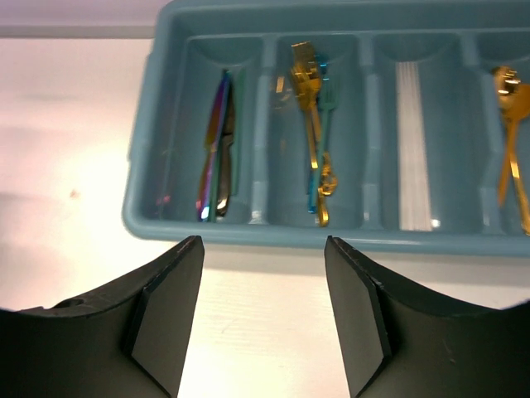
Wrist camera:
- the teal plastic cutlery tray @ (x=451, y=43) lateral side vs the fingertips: right
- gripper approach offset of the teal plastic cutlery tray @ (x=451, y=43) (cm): 32.3
